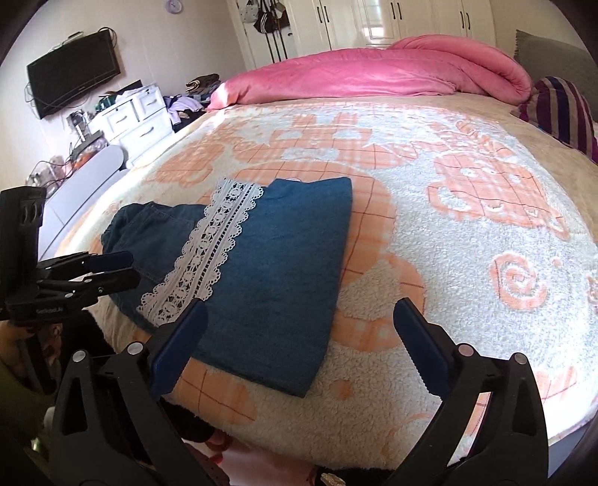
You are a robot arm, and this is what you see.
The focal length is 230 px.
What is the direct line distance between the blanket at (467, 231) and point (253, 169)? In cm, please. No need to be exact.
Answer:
~34 cm.
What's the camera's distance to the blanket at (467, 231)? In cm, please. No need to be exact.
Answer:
~20 cm.
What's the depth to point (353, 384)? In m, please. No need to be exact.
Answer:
~0.13 m.
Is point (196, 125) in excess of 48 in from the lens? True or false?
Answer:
False.
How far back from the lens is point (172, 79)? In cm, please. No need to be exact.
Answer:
~163 cm.
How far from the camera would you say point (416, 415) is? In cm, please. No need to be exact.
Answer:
~11 cm.
